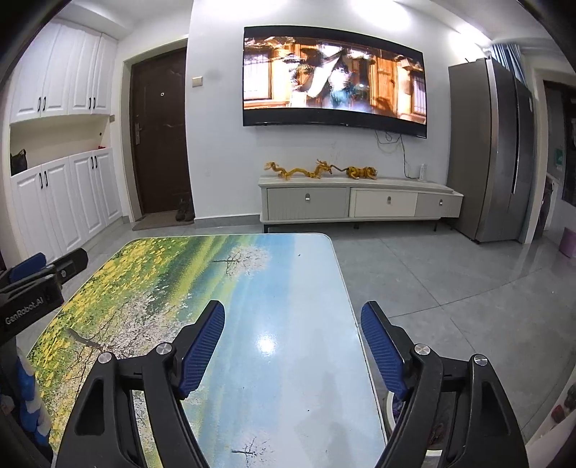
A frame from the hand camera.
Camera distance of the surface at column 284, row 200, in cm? about 149.3 centimetres
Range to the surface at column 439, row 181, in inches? about 71.4 inches
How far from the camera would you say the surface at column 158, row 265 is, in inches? about 16.8 inches
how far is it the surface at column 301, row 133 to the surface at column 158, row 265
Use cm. about 149.2 centimetres
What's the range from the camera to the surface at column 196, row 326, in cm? about 8.5 centimetres
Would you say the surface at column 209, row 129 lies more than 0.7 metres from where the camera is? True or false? true
